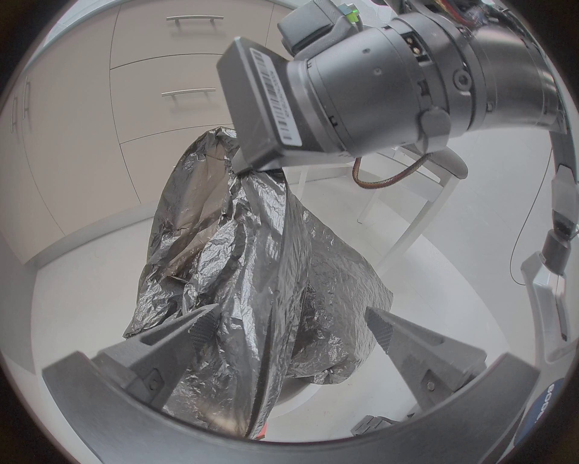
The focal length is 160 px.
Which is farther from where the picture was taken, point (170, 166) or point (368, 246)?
point (368, 246)

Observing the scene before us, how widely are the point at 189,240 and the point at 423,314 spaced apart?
2.459 ft

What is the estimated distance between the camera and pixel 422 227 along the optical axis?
27.8cm

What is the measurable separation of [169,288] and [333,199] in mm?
834

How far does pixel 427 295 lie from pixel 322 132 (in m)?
0.781

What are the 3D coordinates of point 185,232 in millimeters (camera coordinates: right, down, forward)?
(-125, 0, 168)

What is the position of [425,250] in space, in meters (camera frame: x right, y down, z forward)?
(0.756, 0.100, 0.693)

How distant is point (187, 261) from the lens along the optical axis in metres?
0.180

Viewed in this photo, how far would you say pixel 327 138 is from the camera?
0.188 ft

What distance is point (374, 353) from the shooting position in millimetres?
336

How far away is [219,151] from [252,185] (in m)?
0.070

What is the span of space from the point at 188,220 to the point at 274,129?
170mm

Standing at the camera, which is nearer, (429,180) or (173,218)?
(173,218)

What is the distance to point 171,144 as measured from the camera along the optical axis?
1.219ft

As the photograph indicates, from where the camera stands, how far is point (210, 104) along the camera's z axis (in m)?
0.360

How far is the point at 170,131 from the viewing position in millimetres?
344

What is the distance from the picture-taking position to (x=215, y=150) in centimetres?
13.1

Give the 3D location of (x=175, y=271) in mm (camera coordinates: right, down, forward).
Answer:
(-144, 49, 169)

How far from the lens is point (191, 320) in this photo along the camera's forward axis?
0.065 metres

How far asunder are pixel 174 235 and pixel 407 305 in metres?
0.699

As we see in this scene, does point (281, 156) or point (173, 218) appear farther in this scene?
point (173, 218)

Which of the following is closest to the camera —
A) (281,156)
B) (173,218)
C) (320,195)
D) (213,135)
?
(281,156)

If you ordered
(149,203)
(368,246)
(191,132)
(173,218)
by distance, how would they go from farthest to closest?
(368,246) → (149,203) → (191,132) → (173,218)
